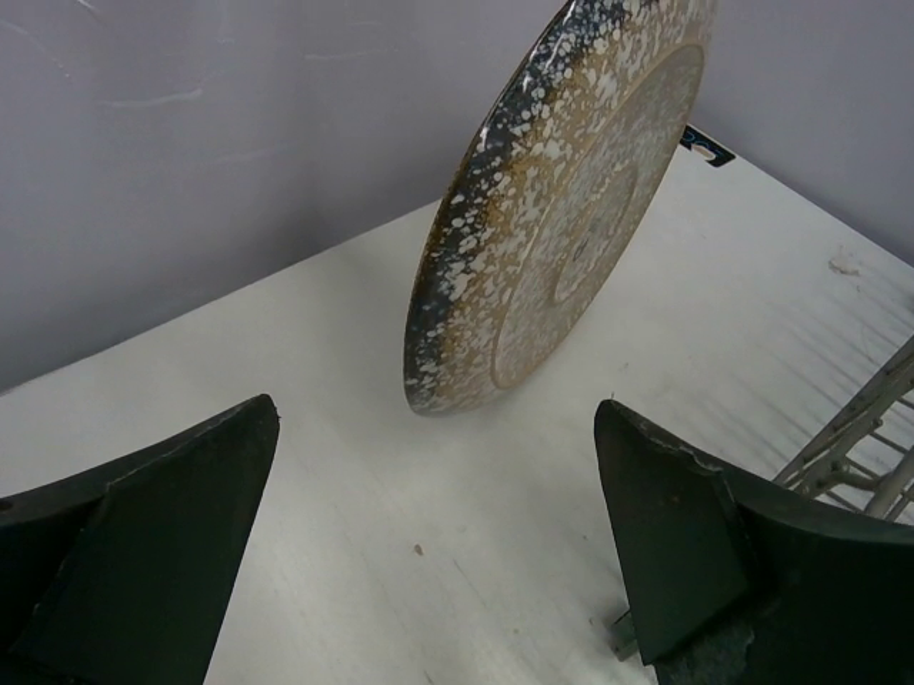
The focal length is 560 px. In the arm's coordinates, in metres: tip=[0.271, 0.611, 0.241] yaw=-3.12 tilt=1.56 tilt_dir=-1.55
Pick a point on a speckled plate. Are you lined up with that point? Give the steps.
Speckled plate: pixel (569, 156)
Spot straight below the gripper: (435, 612)
Gap right in the image ~ 0.045 m
Gap up in the image ~ 0.099 m
Image right, in the arm's axes = (cos(yaw), sin(yaw)) = (cos(-3.12), sin(-3.12)) = (-1.000, -0.022)
Image up, in the arm's axes = (-sin(yaw), cos(yaw)) = (0.022, -1.000)
Move = gap right * image right + gap up * image up = 0.045 * (-1.000, -0.022) + 0.099 * (0.022, -1.000) = (-0.043, -0.100) m
Target = tip + move = (0.271, 0.611) + (-0.043, -0.100) = (0.228, 0.511) m
Length of the move = sqrt((-0.043)**2 + (-0.100)**2) = 0.109 m
Lined up (within 0.02 m)? 0.109 >= 0.02, so no
